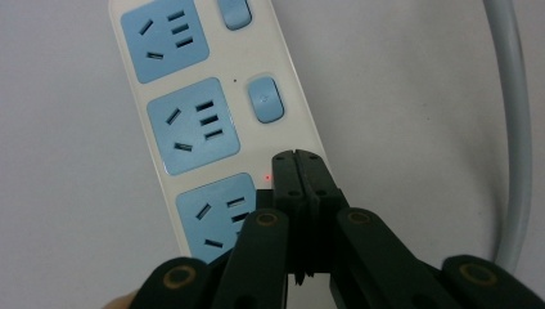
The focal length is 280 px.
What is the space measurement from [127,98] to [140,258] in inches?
3.45

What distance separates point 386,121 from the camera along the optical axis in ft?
0.450

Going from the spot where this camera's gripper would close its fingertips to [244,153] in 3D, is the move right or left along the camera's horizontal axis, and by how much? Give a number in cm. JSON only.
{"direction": "left", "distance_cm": 2.2}

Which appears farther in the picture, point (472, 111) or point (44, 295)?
point (44, 295)

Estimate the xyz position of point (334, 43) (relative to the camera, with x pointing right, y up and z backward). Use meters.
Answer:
(0.033, 0.057, -0.143)

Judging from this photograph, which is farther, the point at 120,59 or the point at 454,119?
the point at 120,59

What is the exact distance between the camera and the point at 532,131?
0.129 m

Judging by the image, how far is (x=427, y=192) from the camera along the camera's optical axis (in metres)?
0.133

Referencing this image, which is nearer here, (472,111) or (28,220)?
(472,111)

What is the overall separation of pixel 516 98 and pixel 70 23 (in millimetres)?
225

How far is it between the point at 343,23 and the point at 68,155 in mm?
167

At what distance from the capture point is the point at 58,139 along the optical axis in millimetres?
158

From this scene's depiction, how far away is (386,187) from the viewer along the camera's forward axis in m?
0.135

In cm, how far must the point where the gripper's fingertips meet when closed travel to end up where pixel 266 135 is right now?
1.9

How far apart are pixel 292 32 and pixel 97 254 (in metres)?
0.160

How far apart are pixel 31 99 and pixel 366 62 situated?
19.1 cm

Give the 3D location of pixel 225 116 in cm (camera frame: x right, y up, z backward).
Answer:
(-1.9, 1.6, -11.7)

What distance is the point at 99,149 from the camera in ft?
0.508

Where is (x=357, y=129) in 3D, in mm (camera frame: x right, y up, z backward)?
(43, 12, -139)

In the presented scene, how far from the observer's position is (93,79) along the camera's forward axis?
0.158m

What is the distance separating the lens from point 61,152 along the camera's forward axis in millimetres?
158

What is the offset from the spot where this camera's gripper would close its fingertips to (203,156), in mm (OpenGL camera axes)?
(-39, 6, -5)

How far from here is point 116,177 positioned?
0.501 feet

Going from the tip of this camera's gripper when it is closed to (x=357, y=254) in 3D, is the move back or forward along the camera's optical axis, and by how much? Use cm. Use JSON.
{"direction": "back", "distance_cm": 5.4}

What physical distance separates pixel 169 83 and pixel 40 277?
0.136 metres
